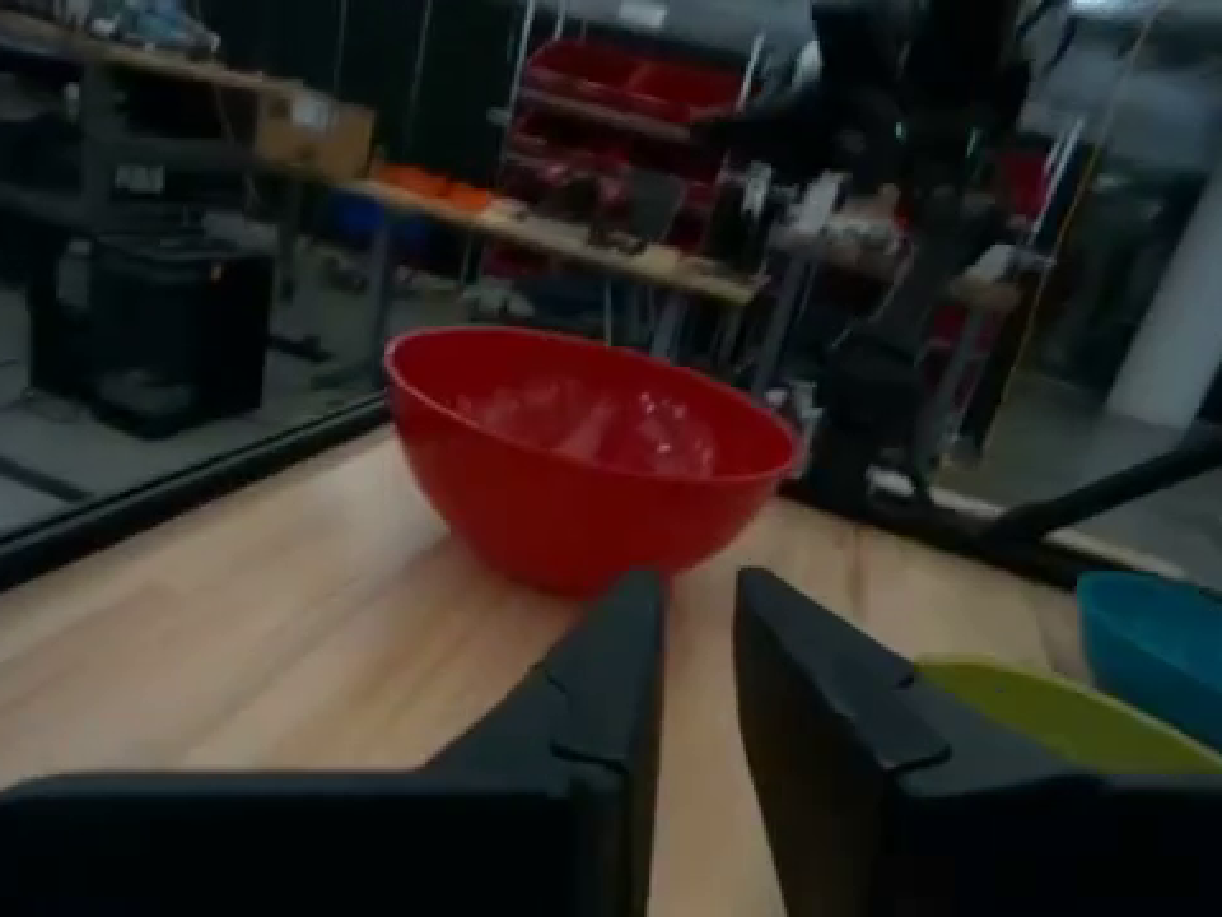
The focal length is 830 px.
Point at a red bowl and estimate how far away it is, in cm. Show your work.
Location: (586, 487)
Edge pixels: (395, 422), (753, 512)
Apparent size = √((753 − 395)² + (512 − 422)²) = 369 px
Real size ≈ 19.6 cm
Distance from the camera = focal length × real size ÷ apparent size = 830 × 19.6 ÷ 369 = 44.1 cm
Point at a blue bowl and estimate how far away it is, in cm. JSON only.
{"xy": [1185, 632], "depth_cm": 55.7}
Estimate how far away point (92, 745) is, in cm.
30.9
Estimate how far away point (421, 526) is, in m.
0.532
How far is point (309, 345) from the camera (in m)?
3.420
